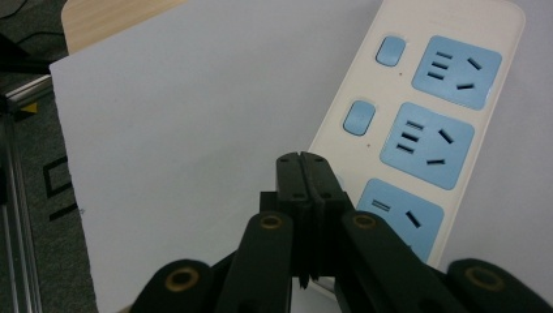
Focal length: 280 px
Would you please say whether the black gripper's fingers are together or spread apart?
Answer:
Together
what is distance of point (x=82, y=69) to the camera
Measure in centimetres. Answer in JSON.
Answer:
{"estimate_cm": 21.1}
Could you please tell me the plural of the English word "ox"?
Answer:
Oxen
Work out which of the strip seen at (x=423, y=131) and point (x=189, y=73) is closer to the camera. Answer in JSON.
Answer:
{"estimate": "strip seen at (x=423, y=131)"}
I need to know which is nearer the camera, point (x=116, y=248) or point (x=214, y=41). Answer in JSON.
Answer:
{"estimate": "point (x=116, y=248)"}
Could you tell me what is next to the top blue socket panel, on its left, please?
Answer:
A blue rocker switch
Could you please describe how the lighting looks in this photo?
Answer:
The lighting is fairly dim and soft, but the main objects are still clear.
